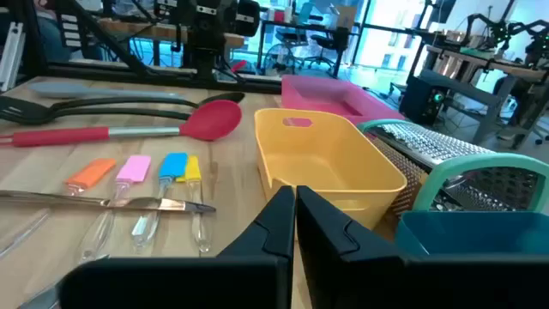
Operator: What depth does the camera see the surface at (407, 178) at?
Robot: About 31.5 centimeters.
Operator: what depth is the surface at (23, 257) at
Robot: Approximately 23.9 centimeters.
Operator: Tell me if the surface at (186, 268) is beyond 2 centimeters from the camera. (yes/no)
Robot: Yes
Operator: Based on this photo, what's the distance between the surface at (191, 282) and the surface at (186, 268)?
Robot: Roughly 0.2 centimeters in a straight line.
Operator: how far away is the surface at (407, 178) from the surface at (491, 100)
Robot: That's roughly 338.5 centimeters.
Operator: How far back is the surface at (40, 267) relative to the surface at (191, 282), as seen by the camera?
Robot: I'd say 19.8 centimeters.
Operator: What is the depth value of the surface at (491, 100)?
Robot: I'd say 289.1 centimeters.
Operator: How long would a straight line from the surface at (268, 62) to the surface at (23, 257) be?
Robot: That's roughly 425.9 centimeters.
